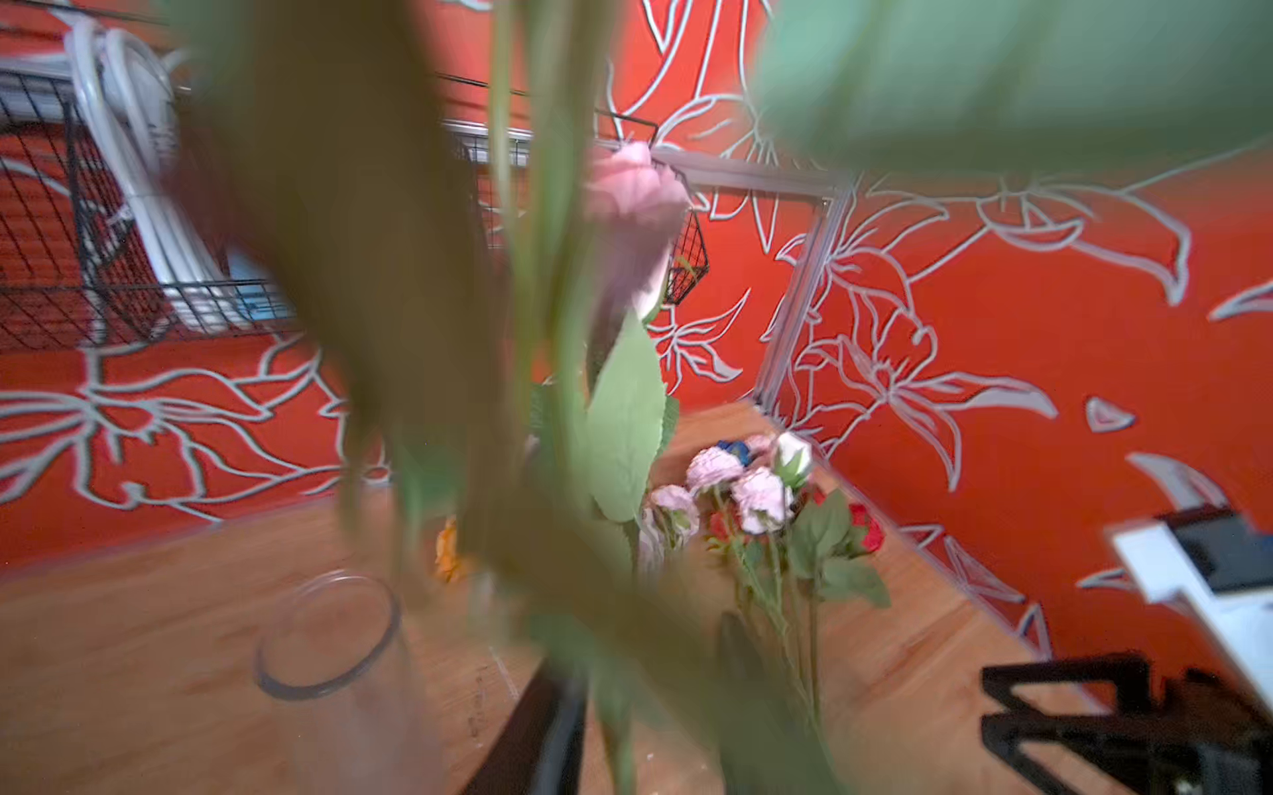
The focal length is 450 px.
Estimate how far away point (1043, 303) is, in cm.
54.3
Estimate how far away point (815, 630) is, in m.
0.479
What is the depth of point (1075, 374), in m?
0.529
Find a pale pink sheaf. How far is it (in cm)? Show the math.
Pixel: (713, 468)
Edges: (686, 478), (737, 457)
Size in pixels = sqrt((737 - 686)^2 + (478 - 457)^2) = 55 px
Actual size ≈ 7.0 cm
Depth = focal length * actual size / size in pixels = 450 * 7.0 / 55 = 57.3 cm
